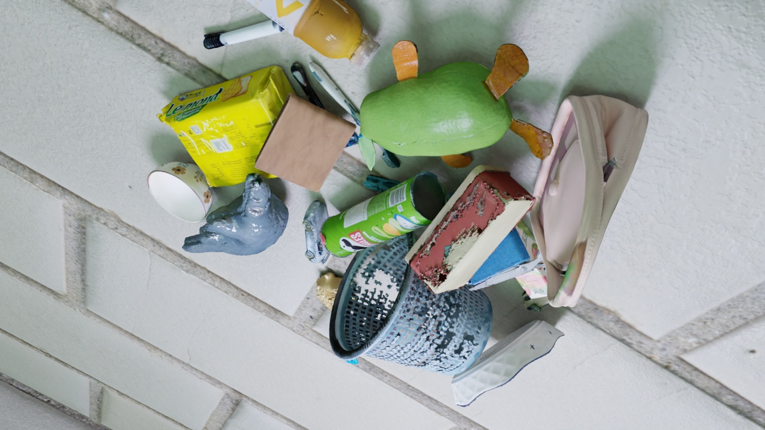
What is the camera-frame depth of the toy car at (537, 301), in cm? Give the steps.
Edges: (532, 276), (537, 311)
True size across the view ≈ 5.5 cm
Apparent size = sqrt((537 - 532)^2 + (311 - 276)^2) = 35 px
Focal length ≈ 550 px
Distance from the camera = focal length * true size / apparent size = 550 * 5.5 / 35 = 86.4 cm
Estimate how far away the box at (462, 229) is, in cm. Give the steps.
Edges: (511, 177), (422, 282)
True size across the view ≈ 17.5 cm
Apparent size = sqrt((511 - 422)^2 + (282 - 177)^2) = 138 px
Distance from the camera = focal length * true size / apparent size = 550 * 17.5 / 138 = 69.7 cm
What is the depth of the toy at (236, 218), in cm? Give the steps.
Edges: (261, 176), (187, 251)
True size across the view ≈ 17.5 cm
Apparent size = sqrt((261 - 187)^2 + (251 - 176)^2) = 105 px
Distance from the camera = focal length * true size / apparent size = 550 * 17.5 / 105 = 91.7 cm
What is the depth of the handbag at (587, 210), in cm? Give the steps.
Edges: (617, 99), (549, 305)
True size across the view ≈ 24.0 cm
Apparent size = sqrt((617 - 549)^2 + (305 - 99)^2) = 217 px
Distance from the camera = focal length * true size / apparent size = 550 * 24.0 / 217 = 60.8 cm
